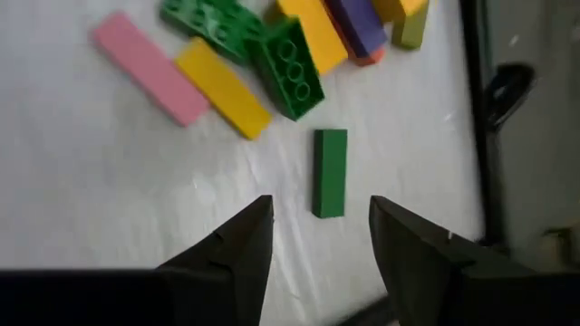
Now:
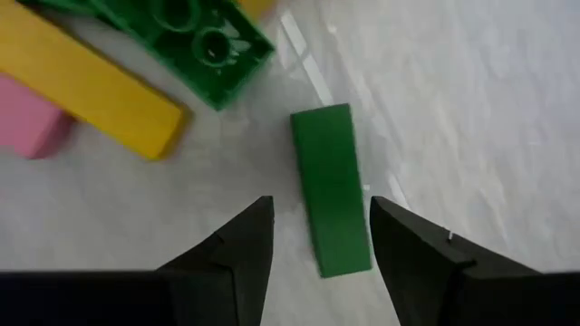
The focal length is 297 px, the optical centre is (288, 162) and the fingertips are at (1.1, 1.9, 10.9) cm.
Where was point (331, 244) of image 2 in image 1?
[327, 199]
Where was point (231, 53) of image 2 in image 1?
[306, 96]
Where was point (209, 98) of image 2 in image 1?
[295, 114]
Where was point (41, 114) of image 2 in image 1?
[202, 102]
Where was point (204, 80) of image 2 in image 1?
[292, 105]
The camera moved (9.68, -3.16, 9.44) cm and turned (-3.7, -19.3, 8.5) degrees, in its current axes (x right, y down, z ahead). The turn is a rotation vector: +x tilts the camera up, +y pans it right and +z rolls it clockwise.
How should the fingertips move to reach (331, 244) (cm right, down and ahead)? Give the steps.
In image 1: (327, 199)
Lens distortion: small
Corrected for the turn = (327, 199) rotated by (3.7, 19.3, -8.5) degrees = (441, 168)
Shift in x = 441 - 331 = 110 px
Pixels from centre = 441 - 288 = 153 px
Depth = (focal length * move right - pixels from centre * move ahead) / shift = (297 * 9.68 - 153 * 9.44) / 110 = (2874.96 - 1444.32) / 110 = 1430.64 / 110 = 13.0 cm
Right of the camera = (x - centre x) * depth / focal length = (331 - 288) * 13.0 / 297 = 1.9 cm
Down from the camera = (y - centre y) * depth / focal length = (244 - 162) * 13.0 / 297 = 3.6 cm
Offset = (right, down, depth) - fingertips = (1.9, 3.6, 13.0) - (1.1, 1.9, 10.9) = (0.8, 1.7, 2.1) cm
Between the fingers? no
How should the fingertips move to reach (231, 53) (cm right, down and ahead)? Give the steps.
In image 1: (306, 96)
Lens distortion: small
Corrected for the turn = (306, 96) rotated by (3.7, 19.3, -8.5) degrees = (401, 59)
Shift in x = 401 - 231 = 170 px
Pixels from centre = 401 - 288 = 113 px
Depth = (focal length * move right - pixels from centre * move ahead) / shift = (297 * 9.68 - 113 * 9.44) / 170 = (2874.96 - 1066.72) / 170 = 1808.24 / 170 = 10.6 cm
Right of the camera = (x - centre x) * depth / focal length = (231 - 288) * 10.6 / 297 = -2.0 cm
Down from the camera = (y - centre y) * depth / focal length = (53 - 162) * 10.6 / 297 = -3.9 cm
Offset = (right, down, depth) - fingertips = (-2.0, -3.9, 10.6) - (1.1, 1.9, 10.9) = (-3.1, -5.8, -0.3) cm
Between the fingers? no
